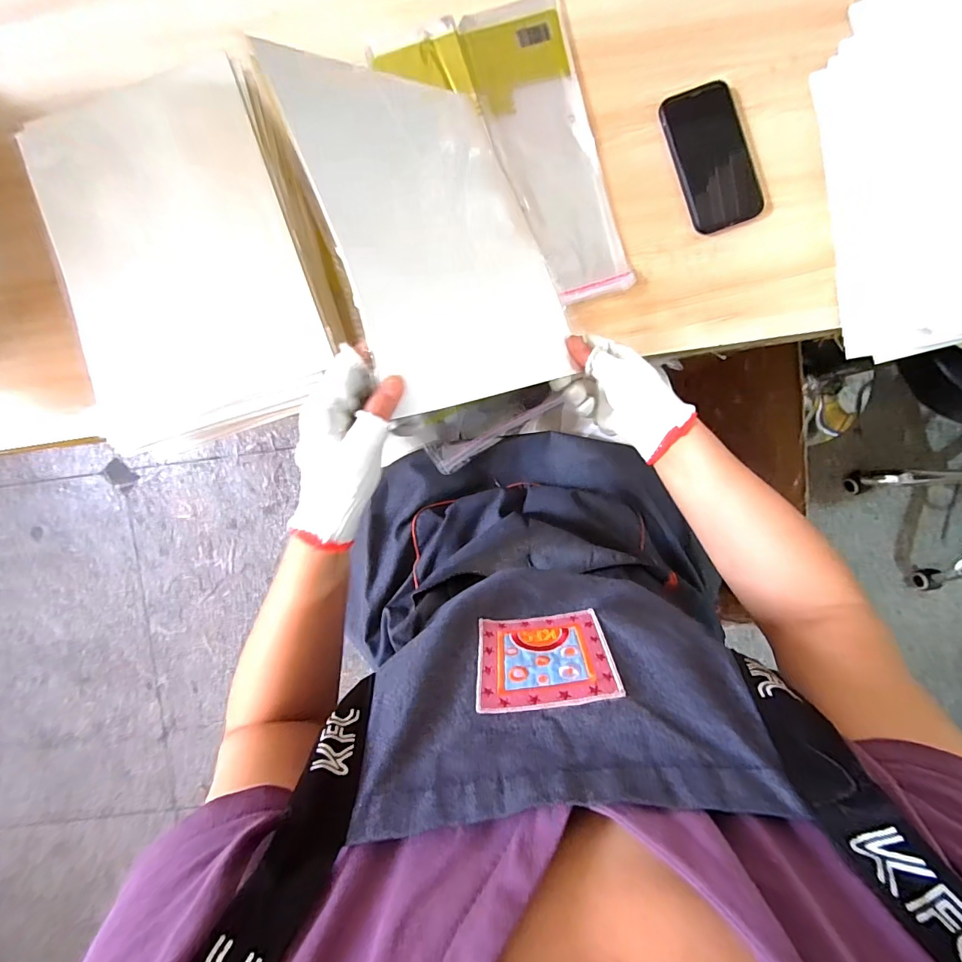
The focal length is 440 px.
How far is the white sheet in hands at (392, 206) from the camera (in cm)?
39.4
